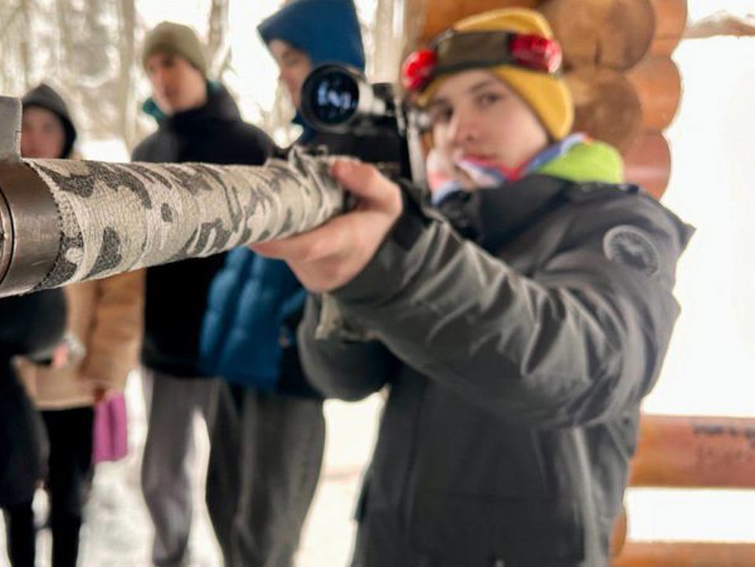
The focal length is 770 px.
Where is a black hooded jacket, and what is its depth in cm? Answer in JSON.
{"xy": [198, 274], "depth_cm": 179.7}
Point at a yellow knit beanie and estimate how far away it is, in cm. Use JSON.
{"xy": [519, 77], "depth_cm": 120.7}
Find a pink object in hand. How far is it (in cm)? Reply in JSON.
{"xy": [111, 430], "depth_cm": 188.9}
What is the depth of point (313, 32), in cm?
156.5
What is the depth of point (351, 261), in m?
0.81
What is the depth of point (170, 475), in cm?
188.9
